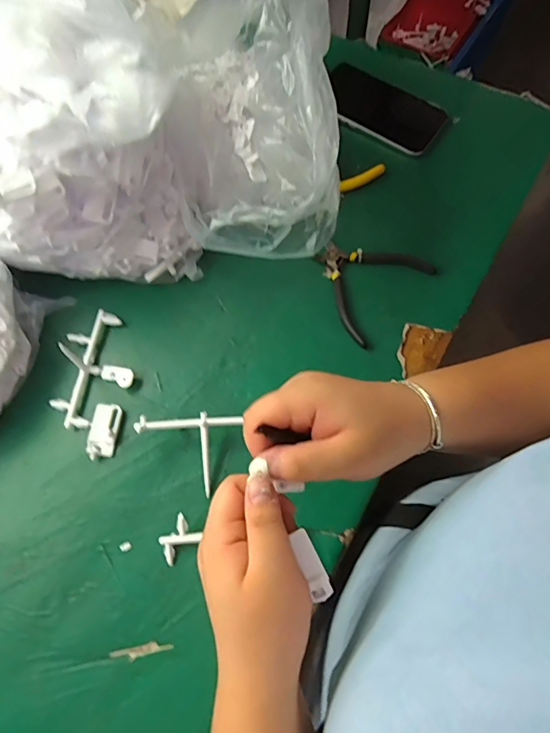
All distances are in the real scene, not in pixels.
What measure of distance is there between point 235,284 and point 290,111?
0.17 meters

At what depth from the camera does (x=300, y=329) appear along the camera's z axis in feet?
1.50

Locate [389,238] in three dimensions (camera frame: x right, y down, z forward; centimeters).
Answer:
(12.2, -13.6, 49.0)

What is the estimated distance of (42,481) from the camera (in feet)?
1.40

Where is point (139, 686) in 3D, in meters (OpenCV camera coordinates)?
(-0.109, 0.256, 0.368)

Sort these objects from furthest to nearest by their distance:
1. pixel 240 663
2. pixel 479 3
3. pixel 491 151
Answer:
pixel 479 3, pixel 491 151, pixel 240 663

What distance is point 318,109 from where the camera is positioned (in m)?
0.37

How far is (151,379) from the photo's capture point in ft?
1.48

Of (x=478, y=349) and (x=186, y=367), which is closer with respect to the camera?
(x=186, y=367)

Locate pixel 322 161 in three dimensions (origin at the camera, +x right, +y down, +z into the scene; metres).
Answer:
(0.038, -0.162, 0.364)

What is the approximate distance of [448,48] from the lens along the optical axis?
144.5 centimetres

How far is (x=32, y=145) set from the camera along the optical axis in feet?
1.08

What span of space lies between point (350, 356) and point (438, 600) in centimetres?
24.1

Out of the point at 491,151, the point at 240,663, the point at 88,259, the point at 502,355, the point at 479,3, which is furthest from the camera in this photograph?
the point at 479,3

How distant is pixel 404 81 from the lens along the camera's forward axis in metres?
0.53

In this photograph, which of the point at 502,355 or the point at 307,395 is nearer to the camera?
the point at 307,395

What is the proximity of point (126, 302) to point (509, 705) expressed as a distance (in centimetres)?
43.1

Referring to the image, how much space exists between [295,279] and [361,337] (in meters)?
0.09

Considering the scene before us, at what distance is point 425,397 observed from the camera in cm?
30.3

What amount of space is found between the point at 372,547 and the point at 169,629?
0.609 ft

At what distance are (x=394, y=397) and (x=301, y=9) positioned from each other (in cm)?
34.4

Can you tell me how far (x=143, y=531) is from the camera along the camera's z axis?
1.334 feet

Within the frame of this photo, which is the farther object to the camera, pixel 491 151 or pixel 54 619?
pixel 491 151
